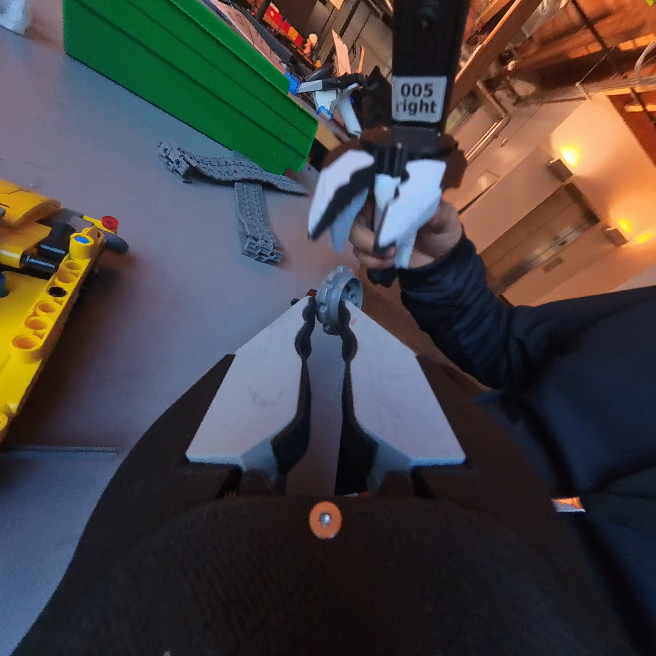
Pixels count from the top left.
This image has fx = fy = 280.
Operator: In this picture, how far from the camera is the spot at pixel 33,148? (in m) Digits only.
Robot: 0.192
Operator: In this picture, how far from the camera is the spot at pixel 38,554? (in m) Digits only.
Robot: 0.091
Operator: In this picture, how far from the camera is the spot at pixel 383,149? (in m) Digits only.
Robot: 0.206
Operator: In this picture, how far from the camera is the spot at pixel 620,67? (in m) Digits only.
Robot: 3.654
